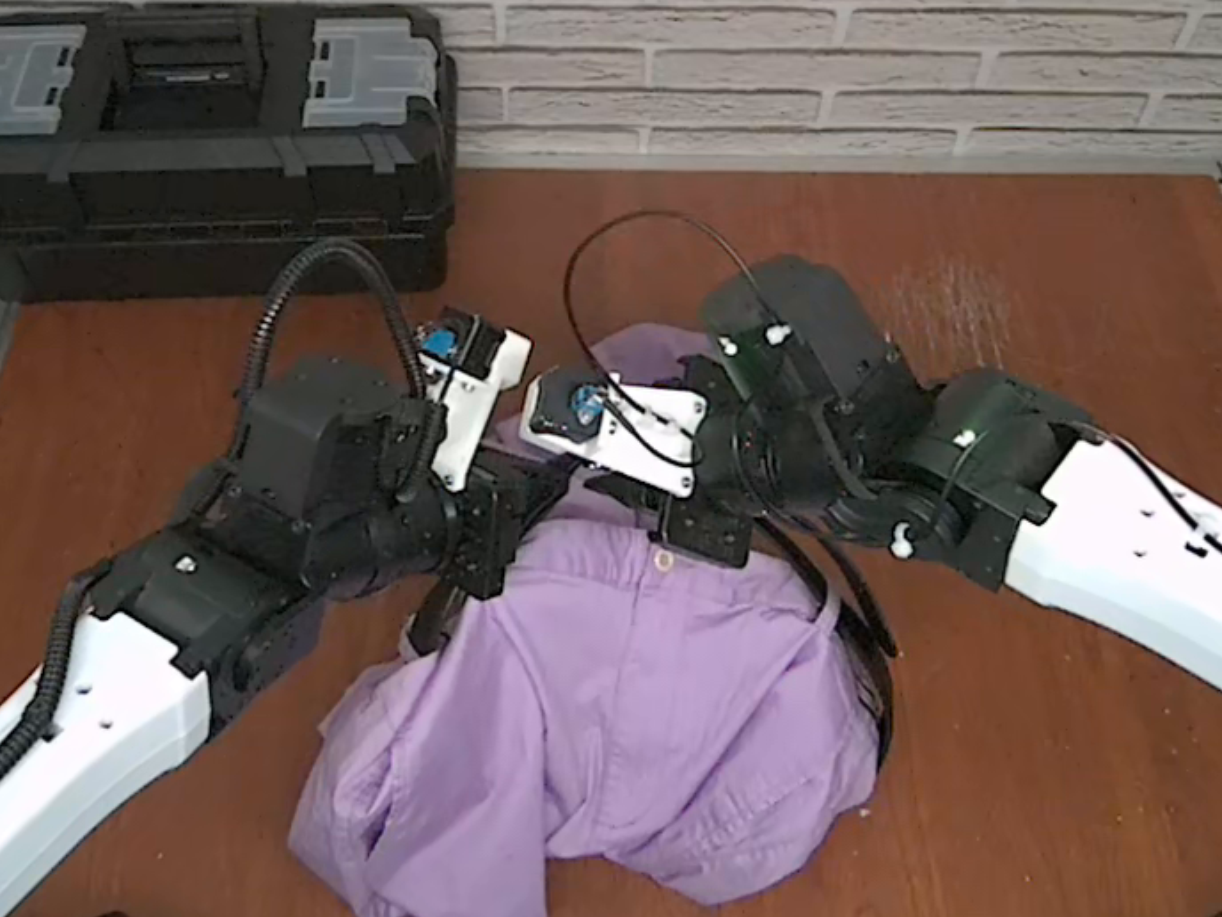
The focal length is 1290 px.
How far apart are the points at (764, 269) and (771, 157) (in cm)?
67.9
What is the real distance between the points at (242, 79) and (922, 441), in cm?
69.7
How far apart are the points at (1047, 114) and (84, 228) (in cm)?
87.9
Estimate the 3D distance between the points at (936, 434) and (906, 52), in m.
0.71
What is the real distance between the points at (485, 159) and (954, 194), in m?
0.45
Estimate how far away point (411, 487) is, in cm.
63.1
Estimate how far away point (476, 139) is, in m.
1.25
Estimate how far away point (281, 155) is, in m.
1.00
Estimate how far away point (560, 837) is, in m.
0.77
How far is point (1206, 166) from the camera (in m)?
1.26
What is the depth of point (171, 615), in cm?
55.2
